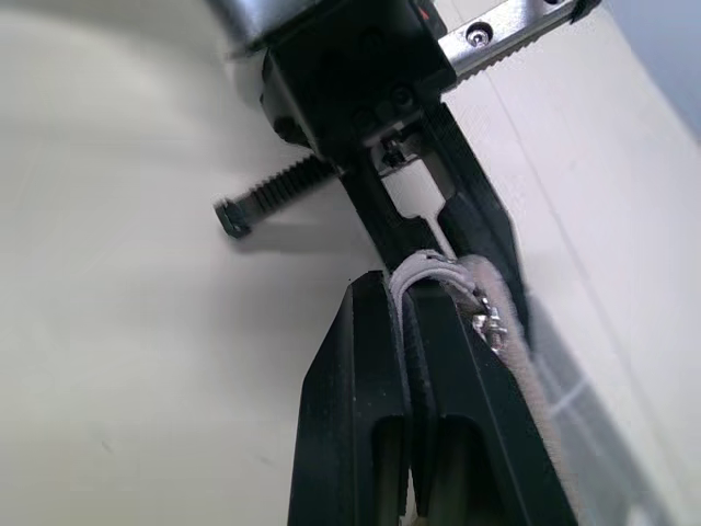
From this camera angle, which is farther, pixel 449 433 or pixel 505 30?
pixel 505 30

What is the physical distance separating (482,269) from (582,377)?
0.154 meters

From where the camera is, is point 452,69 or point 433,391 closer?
point 433,391

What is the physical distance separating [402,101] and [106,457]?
0.376 ft

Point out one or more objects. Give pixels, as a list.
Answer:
- pull cord [423, 264]

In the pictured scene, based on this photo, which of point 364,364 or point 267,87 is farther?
point 267,87

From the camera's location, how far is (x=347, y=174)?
0.121 metres

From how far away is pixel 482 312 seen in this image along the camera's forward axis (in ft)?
0.306

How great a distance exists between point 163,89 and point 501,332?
0.151 meters

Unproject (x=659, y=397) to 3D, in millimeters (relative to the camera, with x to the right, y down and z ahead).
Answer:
(177, 76, 240)

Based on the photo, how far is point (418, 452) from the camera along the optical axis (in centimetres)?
6.3

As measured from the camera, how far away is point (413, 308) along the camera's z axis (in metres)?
0.074

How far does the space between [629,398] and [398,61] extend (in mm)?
220

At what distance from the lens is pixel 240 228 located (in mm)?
147

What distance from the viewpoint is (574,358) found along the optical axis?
219mm

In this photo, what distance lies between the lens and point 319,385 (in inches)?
2.57

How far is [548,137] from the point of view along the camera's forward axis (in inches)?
12.90

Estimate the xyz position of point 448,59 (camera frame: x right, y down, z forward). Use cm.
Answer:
(2.6, -5.1, 10.9)
